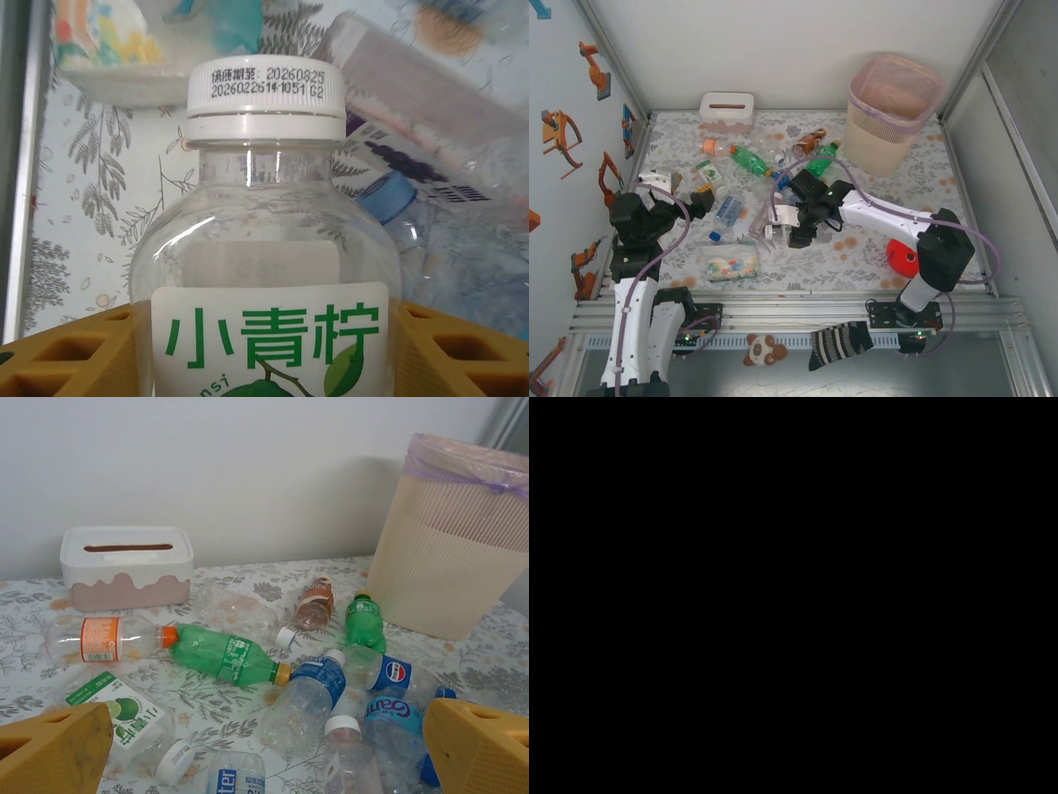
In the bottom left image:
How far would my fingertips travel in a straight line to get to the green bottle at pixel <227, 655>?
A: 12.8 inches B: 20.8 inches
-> A
